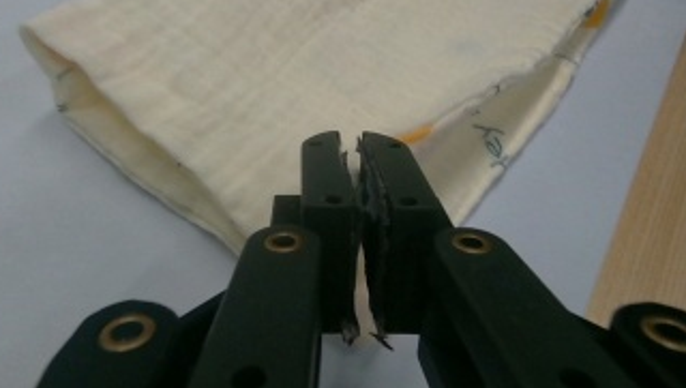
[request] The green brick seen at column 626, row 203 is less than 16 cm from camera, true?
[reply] This image doesn't seem to have a green brick in it.
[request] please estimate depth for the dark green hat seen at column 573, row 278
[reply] I don't see any dark green hat in this image.
[request] Find the cloth and give the pixel.
[reply] column 348, row 24
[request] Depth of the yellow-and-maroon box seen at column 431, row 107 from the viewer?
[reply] I can't answer that: there isn't a yellow-and-maroon box in the photo.
